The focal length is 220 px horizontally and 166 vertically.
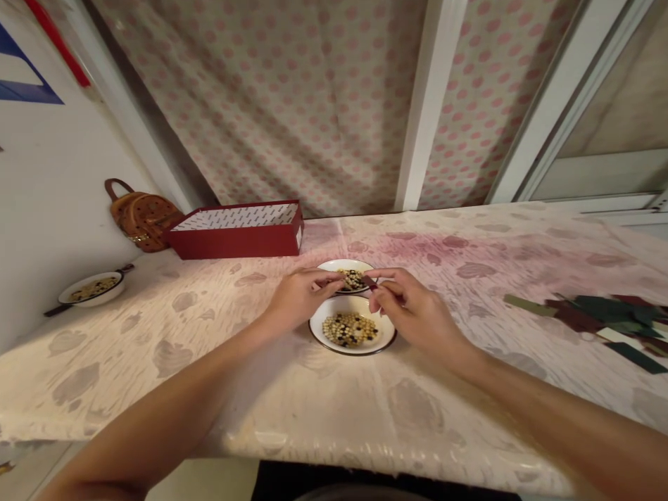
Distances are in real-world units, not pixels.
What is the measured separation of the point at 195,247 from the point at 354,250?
1.296ft

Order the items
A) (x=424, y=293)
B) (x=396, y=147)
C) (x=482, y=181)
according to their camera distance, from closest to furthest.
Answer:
(x=424, y=293)
(x=396, y=147)
(x=482, y=181)

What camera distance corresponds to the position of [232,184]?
2.526 feet

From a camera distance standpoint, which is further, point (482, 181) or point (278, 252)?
point (482, 181)

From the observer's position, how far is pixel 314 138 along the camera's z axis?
0.667 metres

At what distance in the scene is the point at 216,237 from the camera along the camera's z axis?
0.489m

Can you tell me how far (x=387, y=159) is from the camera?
746mm

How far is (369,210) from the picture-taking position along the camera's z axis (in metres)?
0.922

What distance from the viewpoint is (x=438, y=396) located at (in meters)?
0.267

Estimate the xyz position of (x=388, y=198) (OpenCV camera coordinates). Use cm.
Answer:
(19.6, -25.7, 87.1)

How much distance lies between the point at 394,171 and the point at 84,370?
0.968m

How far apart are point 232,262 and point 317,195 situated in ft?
1.642

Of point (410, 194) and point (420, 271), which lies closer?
point (420, 271)

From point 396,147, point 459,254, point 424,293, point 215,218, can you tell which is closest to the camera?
point 424,293

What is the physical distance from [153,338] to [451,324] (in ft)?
1.397

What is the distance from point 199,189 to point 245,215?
398mm

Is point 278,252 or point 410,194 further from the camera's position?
point 410,194

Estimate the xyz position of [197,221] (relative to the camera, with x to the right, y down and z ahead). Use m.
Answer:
(-0.419, -0.121, 0.610)

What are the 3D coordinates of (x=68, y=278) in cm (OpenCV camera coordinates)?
(-58.4, 8.2, 38.6)

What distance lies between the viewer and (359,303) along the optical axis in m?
0.352

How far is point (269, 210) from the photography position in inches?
25.18

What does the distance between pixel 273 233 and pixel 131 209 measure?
40.4 centimetres

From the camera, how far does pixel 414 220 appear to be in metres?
0.688
